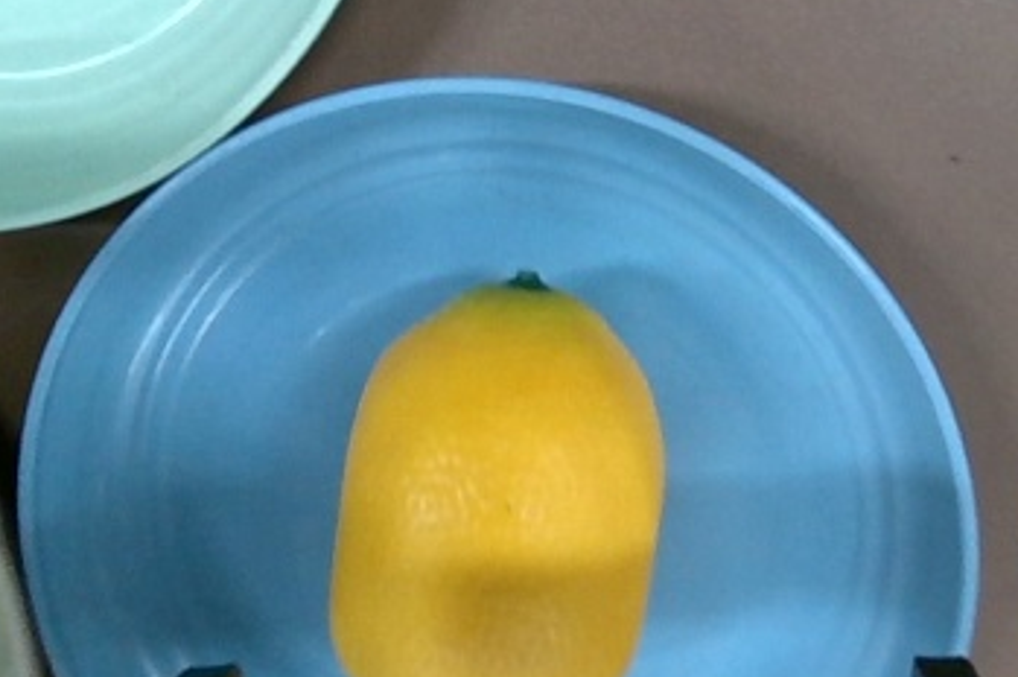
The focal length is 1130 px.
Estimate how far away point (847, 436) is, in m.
0.232
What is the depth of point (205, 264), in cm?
23.0
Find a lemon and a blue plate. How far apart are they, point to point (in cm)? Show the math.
Lemon: at (497, 512), depth ≈ 18.7 cm
Blue plate: at (824, 445), depth ≈ 23.5 cm
Difference in the image plane ≈ 6.1 cm
Depth difference = 23.5 - 18.7 = 4.8 cm
Distance = sqrt(difference in the image plane^2 + depth difference^2) = sqrt(6.1^2 + 4.8^2) = 7.8 cm
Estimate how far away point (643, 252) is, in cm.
22.9
